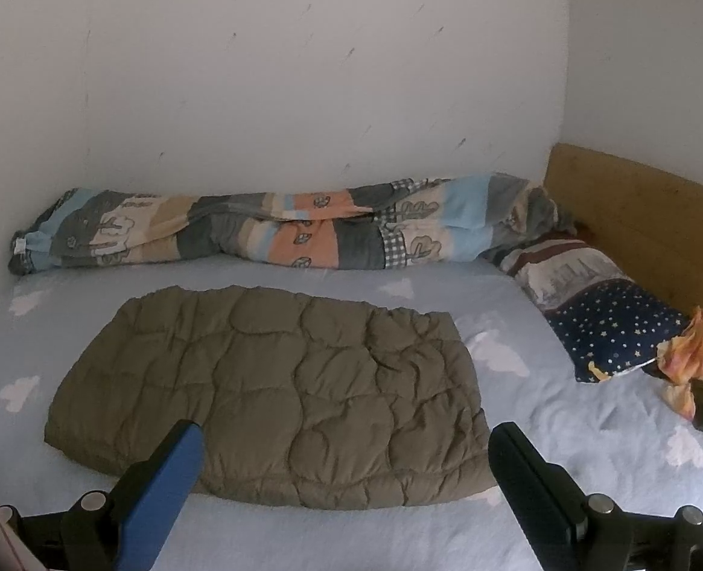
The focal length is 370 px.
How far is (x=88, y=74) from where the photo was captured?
107.2cm

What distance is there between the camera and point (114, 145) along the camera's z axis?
4.009ft

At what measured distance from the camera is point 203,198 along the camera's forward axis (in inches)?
44.71

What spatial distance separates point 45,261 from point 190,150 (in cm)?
68.5

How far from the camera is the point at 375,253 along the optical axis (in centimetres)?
94.1

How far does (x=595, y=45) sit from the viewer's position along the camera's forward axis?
97.2 cm

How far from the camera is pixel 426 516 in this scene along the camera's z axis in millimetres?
339

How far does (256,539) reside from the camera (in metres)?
0.302

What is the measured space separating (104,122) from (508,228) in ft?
5.106

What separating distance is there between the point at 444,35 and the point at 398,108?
0.358m

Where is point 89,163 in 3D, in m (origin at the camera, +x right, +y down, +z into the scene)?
(-1.104, -0.548, 1.233)

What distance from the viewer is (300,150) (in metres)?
1.311

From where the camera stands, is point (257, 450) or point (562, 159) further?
point (562, 159)

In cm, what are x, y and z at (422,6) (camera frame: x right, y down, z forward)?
(26.6, -105.3, 108.5)

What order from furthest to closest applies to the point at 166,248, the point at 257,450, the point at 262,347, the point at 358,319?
the point at 166,248 → the point at 358,319 → the point at 262,347 → the point at 257,450

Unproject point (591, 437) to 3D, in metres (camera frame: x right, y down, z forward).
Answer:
(0.359, 0.217, 0.433)

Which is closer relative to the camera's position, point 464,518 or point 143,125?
point 464,518

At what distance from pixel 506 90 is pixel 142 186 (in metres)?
1.497

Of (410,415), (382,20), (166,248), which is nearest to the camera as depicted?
(410,415)

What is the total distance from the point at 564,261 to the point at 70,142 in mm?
1777

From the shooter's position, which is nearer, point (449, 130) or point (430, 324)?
point (430, 324)

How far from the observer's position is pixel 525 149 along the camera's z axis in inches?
52.47

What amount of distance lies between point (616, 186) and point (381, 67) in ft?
2.955
